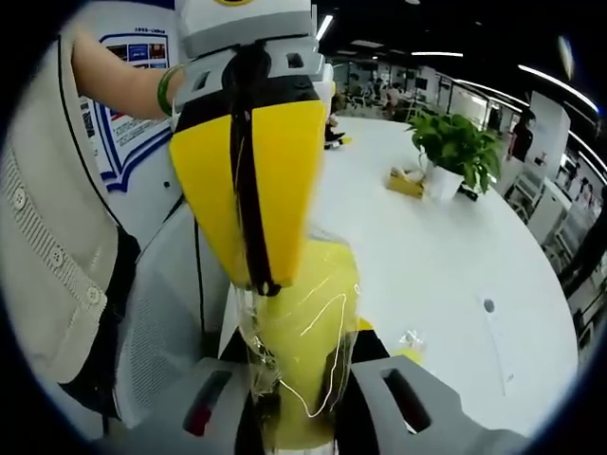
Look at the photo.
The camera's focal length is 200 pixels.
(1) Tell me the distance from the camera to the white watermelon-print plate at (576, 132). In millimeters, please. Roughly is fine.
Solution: not found
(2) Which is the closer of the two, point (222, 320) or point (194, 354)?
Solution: point (194, 354)
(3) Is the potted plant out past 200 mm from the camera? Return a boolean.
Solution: true
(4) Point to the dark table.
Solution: no dark table in this image
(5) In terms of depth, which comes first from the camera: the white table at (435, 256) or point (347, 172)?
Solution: the white table at (435, 256)
